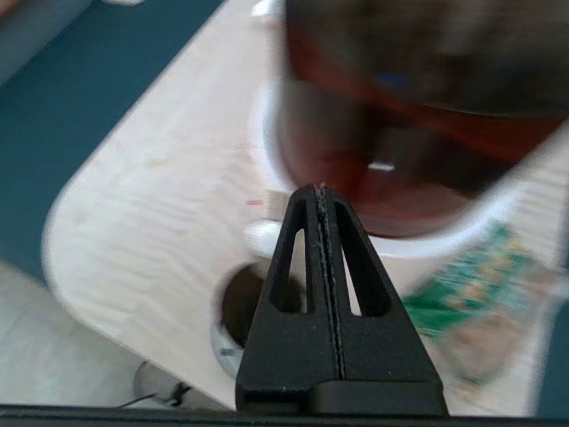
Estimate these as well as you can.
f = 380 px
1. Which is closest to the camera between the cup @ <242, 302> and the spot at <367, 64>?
spot at <367, 64>
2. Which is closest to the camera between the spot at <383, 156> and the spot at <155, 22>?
spot at <383, 156>
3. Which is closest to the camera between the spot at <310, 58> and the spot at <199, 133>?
spot at <310, 58>
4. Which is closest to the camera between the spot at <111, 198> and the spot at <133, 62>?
spot at <111, 198>
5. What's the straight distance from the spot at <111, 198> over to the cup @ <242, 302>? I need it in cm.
30.3
